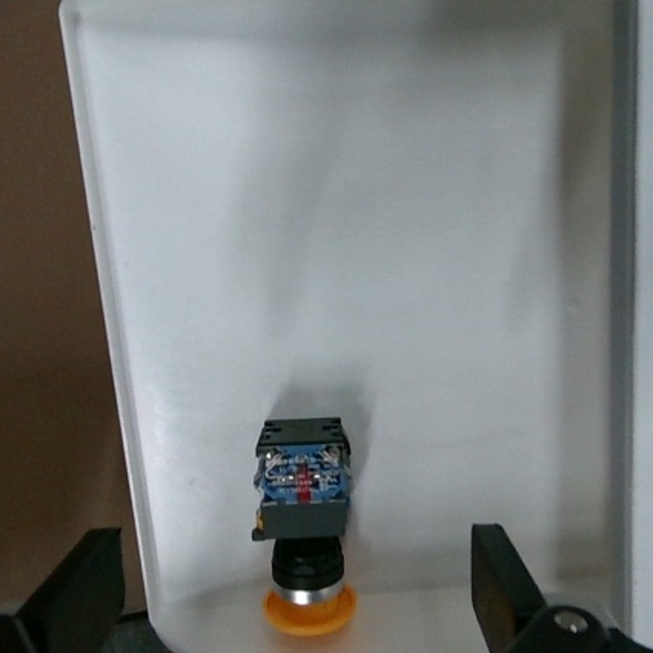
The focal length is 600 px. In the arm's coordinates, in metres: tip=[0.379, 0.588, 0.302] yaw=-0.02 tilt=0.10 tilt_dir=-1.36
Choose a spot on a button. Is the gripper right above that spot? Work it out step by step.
Button: at (301, 510)
Going straight down, the gripper lands at: (301, 447)
Error right in the image ~ 0.000 m
Error up in the image ~ -0.022 m
Image right, in the arm's axes = (cos(yaw), sin(yaw)) = (cos(-0.02), sin(-0.02)) = (1.000, -0.020)
Image up, in the arm's axes = (-sin(yaw), cos(yaw)) = (0.020, 1.000)
Move = error right * image right + error up * image up = 0.000 * (1.000, -0.020) + (-0.022) * (0.020, 1.000) = (0.000, -0.022) m
Goal = tip + move = (0.379, 0.588) + (0.000, -0.022) = (0.379, 0.566) m
Length of the move = sqrt(0.000**2 + (-0.022)**2) = 0.022 m
Lined up (within 0.02 m)? 0.022 >= 0.02, so no
